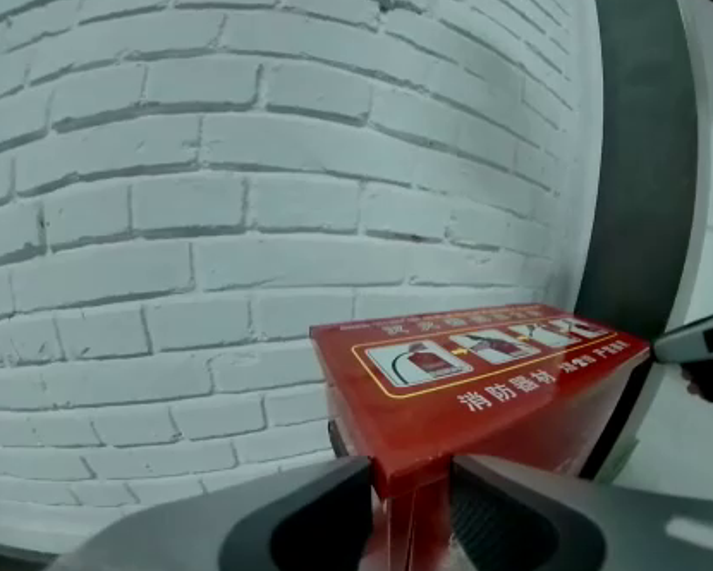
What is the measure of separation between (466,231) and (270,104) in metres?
0.283

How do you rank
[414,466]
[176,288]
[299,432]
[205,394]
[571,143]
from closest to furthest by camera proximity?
[414,466], [176,288], [205,394], [299,432], [571,143]

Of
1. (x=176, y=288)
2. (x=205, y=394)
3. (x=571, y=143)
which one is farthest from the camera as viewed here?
(x=571, y=143)

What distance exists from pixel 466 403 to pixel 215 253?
0.259 meters

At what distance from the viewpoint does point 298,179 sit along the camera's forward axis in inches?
10.37

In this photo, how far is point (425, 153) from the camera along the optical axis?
0.298 m

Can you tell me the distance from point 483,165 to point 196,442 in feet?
1.768

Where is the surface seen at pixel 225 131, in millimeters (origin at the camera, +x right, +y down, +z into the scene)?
(-129, -150, 231)

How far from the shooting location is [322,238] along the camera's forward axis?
28.6cm

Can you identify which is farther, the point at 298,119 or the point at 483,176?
the point at 483,176

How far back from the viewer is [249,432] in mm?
303

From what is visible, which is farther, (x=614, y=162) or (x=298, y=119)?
(x=614, y=162)

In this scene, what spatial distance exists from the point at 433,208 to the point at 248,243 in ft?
0.727

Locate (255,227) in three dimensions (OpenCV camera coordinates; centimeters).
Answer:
(-10.3, -5.9, 26.1)

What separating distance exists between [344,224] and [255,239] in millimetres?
96

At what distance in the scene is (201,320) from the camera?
0.261 m

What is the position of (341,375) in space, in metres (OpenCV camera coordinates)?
(-0.010, 0.053, 0.148)

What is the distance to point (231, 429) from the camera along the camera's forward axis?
0.294m

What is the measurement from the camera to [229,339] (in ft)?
0.898

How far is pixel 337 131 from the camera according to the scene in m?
0.263

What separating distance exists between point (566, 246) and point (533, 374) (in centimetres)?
45.8

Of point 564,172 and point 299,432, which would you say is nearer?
point 299,432

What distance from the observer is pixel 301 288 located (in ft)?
0.952
